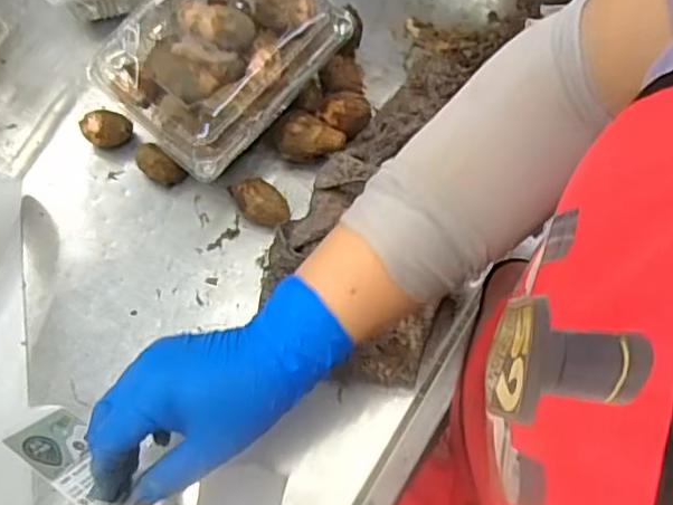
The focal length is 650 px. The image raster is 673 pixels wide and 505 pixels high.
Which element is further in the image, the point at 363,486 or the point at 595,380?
the point at 363,486

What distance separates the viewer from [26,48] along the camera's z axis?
0.60 m

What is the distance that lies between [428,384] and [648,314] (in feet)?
1.01

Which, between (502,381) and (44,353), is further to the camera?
(44,353)

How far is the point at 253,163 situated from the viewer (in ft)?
1.90

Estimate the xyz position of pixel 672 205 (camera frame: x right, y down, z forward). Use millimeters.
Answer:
(112, -15, 225)

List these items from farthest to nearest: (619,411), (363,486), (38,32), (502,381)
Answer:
(38,32)
(363,486)
(502,381)
(619,411)

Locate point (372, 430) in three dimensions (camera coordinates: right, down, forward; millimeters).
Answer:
(28, 140, 505)

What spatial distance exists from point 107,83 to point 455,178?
11.47 inches

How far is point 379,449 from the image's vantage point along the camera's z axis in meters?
0.49

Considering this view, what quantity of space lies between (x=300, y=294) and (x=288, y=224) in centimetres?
18.8

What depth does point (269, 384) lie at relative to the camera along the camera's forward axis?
34.9 cm

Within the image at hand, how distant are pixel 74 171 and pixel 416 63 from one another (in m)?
0.32

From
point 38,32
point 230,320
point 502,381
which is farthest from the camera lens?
point 38,32

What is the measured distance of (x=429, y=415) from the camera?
1.617ft

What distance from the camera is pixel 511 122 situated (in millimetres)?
343

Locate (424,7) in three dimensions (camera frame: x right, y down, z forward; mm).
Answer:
(81, -228, 629)

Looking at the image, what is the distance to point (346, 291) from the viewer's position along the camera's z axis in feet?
1.14

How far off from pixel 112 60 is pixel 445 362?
0.34m

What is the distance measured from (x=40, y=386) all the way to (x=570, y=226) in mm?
421

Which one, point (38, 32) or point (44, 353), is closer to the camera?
point (44, 353)

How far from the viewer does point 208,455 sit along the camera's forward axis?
352 millimetres

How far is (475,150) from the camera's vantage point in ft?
1.14
